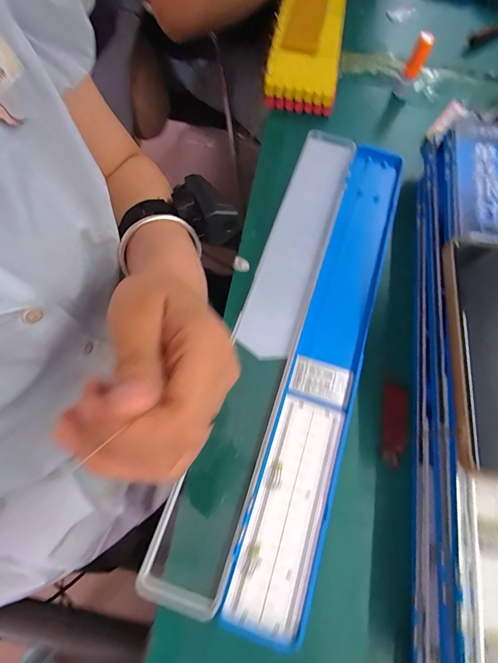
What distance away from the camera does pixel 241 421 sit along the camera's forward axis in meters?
0.26

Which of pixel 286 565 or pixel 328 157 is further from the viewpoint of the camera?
pixel 328 157

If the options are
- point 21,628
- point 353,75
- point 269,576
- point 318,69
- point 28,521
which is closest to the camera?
point 269,576

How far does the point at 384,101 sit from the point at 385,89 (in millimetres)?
14

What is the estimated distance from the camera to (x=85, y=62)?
21.2 cm

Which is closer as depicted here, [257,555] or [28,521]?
[257,555]

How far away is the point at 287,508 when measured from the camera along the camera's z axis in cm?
23.2

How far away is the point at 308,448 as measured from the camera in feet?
0.81

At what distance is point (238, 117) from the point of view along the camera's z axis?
81.7 cm

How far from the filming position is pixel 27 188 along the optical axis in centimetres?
18.9

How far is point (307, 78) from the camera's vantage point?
0.39 m

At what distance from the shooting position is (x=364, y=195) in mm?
358

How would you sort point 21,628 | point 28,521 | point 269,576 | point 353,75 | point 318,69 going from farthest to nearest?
point 353,75
point 318,69
point 21,628
point 28,521
point 269,576

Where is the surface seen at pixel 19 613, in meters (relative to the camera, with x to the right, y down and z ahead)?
(-0.222, 0.273, 0.312)

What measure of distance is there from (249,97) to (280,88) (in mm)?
449

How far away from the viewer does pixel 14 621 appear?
308 millimetres

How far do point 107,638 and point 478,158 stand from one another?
587 millimetres

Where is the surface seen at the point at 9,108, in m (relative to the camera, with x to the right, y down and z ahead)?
(-0.126, -0.117, 0.171)

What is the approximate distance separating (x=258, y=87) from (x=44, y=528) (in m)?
0.84

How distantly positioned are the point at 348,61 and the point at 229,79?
39.6 centimetres

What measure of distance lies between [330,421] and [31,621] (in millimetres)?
348

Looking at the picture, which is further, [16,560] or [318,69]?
[318,69]

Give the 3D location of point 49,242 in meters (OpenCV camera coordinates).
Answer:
(-0.126, -0.056, 0.205)
